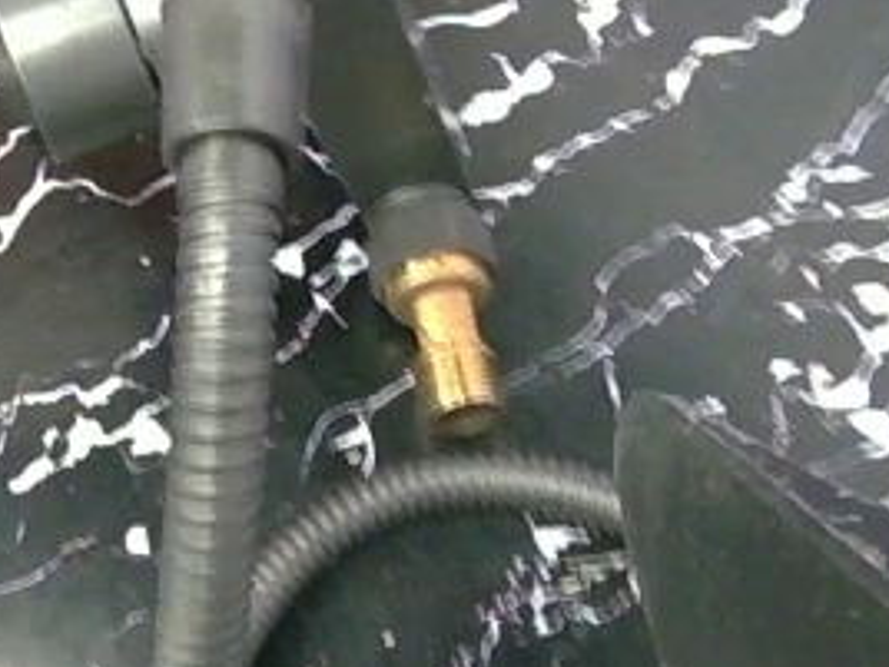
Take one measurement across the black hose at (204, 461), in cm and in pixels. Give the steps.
True span: about 1.3 cm
Endpoints: (171, 460), (264, 465)
Span in the image = sqrt((264 - 171)^2 + (465 - 460)^2) = 93 px
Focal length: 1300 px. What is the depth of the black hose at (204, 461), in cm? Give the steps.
Distance = focal length * true span / span in the image = 1300 * 1.3 / 93 = 18.2 cm
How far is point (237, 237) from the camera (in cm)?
17.3
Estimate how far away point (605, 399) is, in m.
0.315
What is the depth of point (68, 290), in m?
0.348
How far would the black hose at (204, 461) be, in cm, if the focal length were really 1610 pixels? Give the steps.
Distance = focal length * true span / span in the image = 1610 * 1.3 / 93 = 22.5 cm
